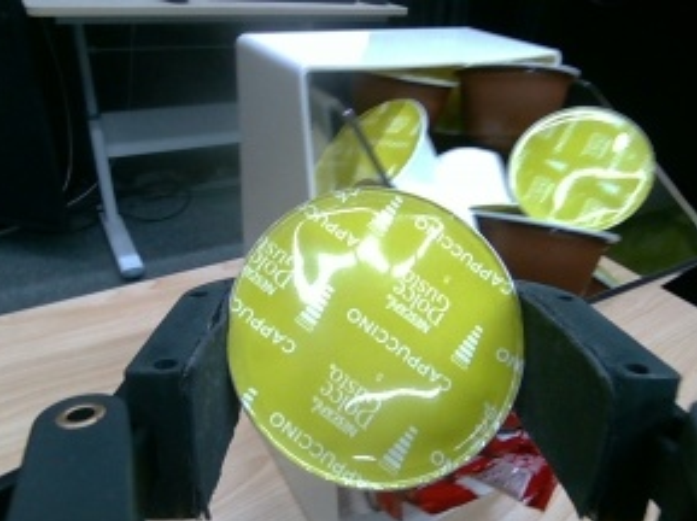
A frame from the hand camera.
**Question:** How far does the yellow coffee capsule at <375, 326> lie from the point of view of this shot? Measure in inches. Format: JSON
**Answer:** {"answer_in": 3.5}

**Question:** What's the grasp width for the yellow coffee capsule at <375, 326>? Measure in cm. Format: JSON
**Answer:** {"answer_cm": 5.0}

